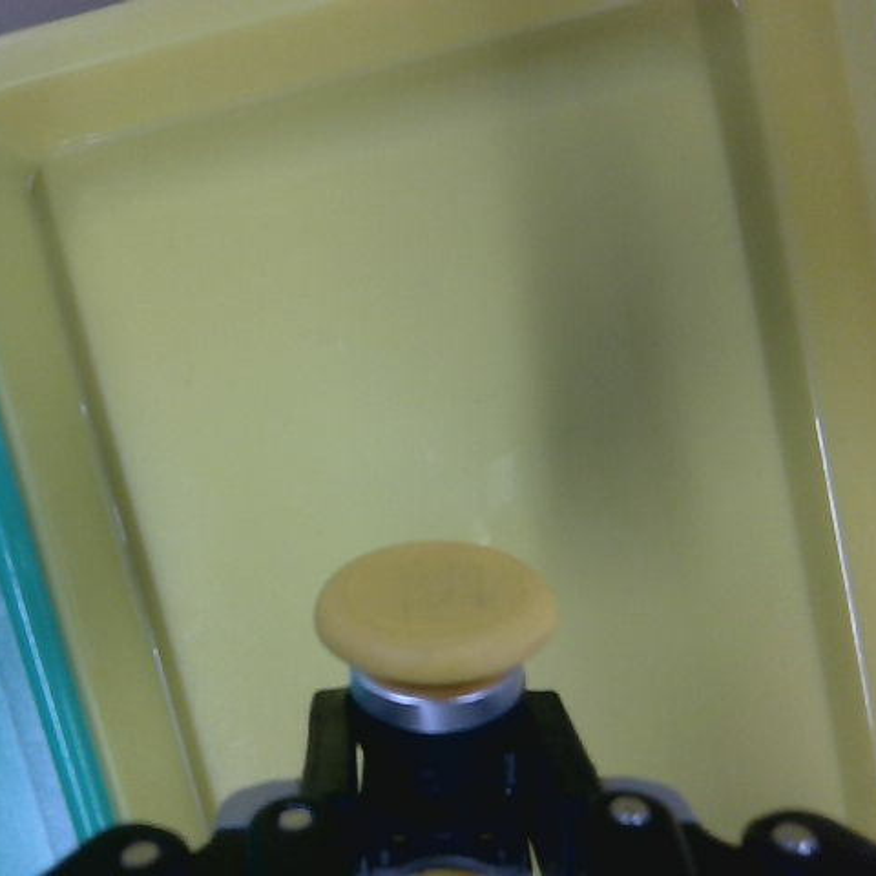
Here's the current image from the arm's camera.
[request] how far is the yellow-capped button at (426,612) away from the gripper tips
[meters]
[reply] ~0.033 m
